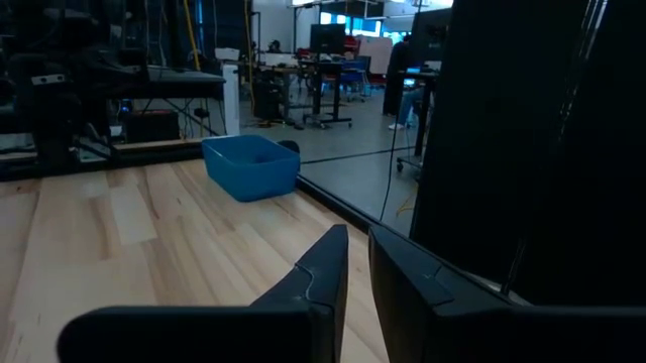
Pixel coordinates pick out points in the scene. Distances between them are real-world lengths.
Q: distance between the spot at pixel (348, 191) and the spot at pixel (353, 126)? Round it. 238 centimeters
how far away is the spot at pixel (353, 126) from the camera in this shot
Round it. 491 centimeters
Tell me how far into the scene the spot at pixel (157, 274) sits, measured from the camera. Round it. 35 centimeters
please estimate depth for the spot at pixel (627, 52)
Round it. 74 centimeters
